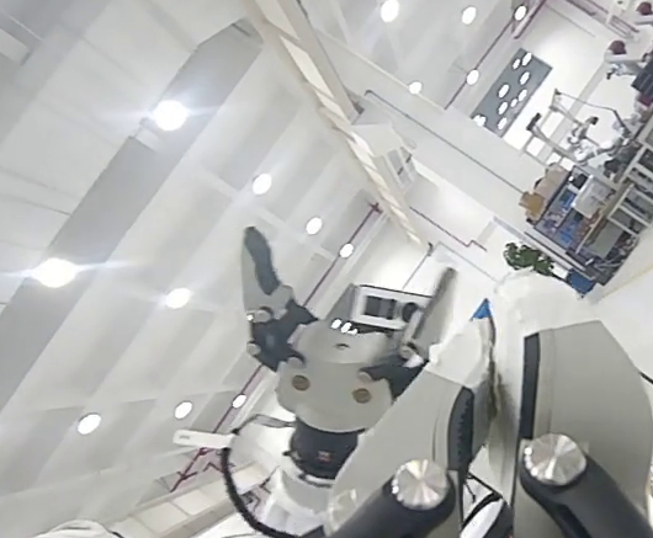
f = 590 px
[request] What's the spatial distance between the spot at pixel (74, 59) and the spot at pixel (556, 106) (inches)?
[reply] 184.1 inches
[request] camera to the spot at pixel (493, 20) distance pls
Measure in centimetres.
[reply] 649.5 centimetres
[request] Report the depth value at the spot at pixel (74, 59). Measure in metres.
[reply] 3.382 metres
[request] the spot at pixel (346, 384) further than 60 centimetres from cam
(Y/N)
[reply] N
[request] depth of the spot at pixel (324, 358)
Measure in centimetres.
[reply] 38.7 centimetres
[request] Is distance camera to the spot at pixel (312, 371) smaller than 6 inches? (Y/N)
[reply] N
